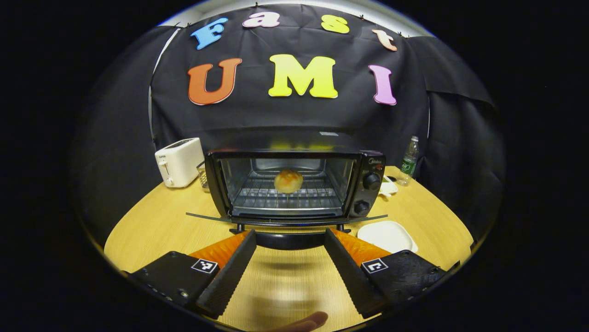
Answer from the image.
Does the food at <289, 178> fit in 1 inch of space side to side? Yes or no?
No.
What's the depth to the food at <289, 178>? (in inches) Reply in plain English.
Around 12.9 inches.
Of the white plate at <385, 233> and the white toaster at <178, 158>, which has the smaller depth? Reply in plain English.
Closer: the white plate
